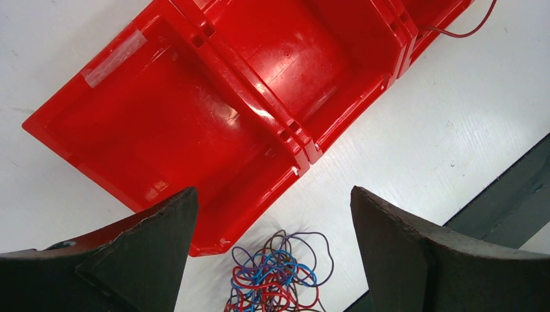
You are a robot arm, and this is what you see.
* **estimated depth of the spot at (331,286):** 35.4 cm
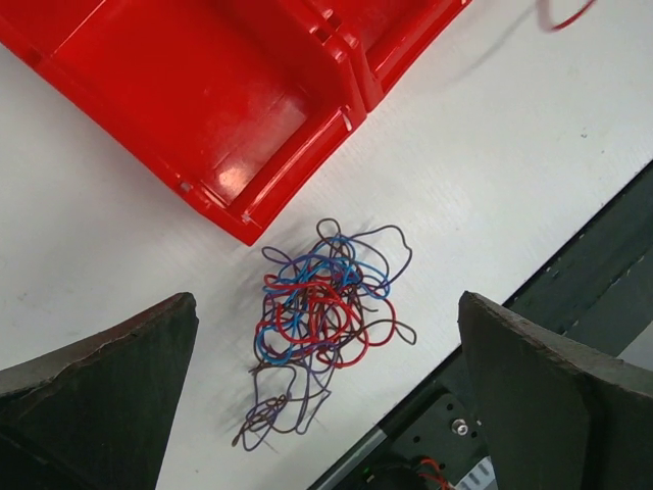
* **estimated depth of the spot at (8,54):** 27.6 cm
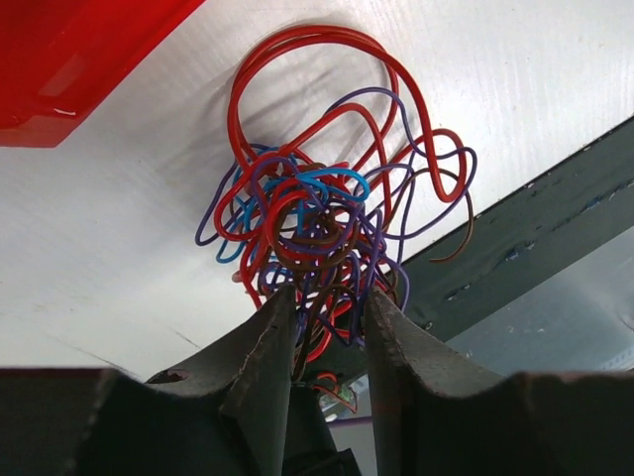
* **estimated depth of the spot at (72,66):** 11.6 cm
